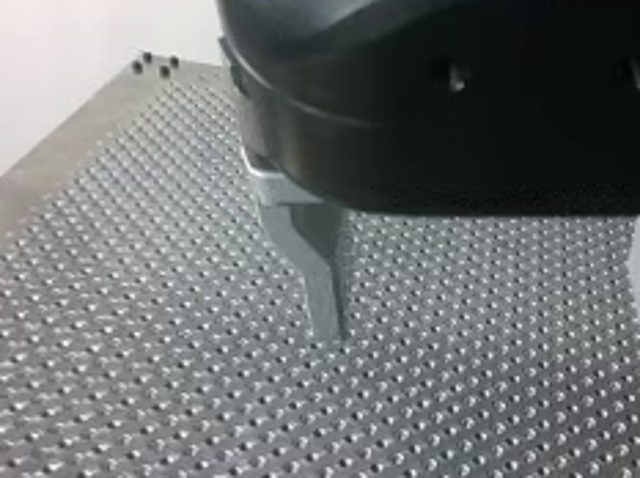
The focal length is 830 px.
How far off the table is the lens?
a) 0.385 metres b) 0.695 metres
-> a
